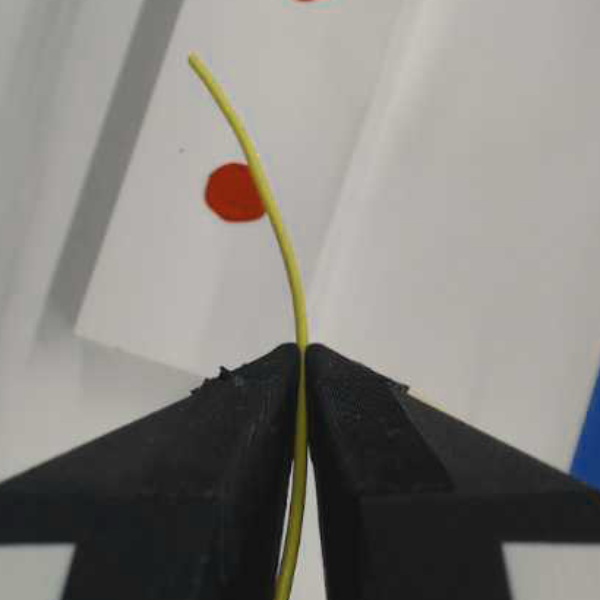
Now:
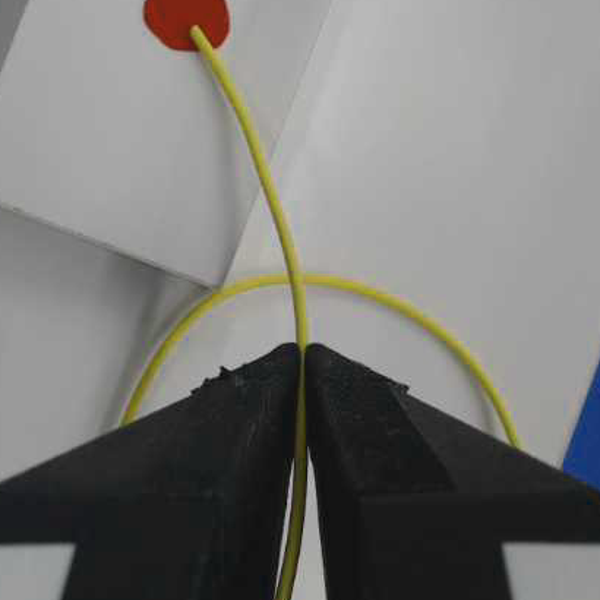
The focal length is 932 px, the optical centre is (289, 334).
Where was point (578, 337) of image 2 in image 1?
[564, 414]
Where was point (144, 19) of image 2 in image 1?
[205, 201]
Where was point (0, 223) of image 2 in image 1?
[104, 355]
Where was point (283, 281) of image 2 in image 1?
hidden
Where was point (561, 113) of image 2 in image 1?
[537, 236]
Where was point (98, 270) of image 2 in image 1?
[179, 386]
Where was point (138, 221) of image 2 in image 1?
[209, 352]
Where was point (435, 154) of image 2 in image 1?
[437, 276]
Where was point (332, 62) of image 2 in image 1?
[351, 211]
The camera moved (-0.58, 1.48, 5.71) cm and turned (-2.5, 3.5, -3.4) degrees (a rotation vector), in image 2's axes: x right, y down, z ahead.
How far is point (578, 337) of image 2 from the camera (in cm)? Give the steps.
In image 1: (564, 414)
Lens distortion: small
Without the rotation = (564, 414) rotated by (2.5, -3.5, 3.4) degrees = (499, 386)
Parallax in x = 499 - 578 = -79 px
Pixels from centre = 499 - 289 = 210 px
Depth = (focal length · move right - pixels from centre · move ahead) / parallax = (932 · (-0.58) - 210 · 5.71) / (-79) = (-540.56 - 1199.1) / (-79) = -1739.66 / (-79) = 22.0 cm
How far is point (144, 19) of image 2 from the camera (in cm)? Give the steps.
In image 1: (205, 201)
Lens distortion: small
Without the rotation = (205, 201) rotated by (2.5, -3.5, 3.4) degrees = (156, 152)
Parallax in y = 152 - 19 = 133 px
Pixels from centre = 152 - 334 = -182 px
Depth = (focal length · move down - pixels from centre · move ahead) / parallax = (932 · 1.48 - (-182) · 5.71) / 133 = (1379.36 - (-1039.22)) / 133 = 2418.58 / 133 = 18.2 cm
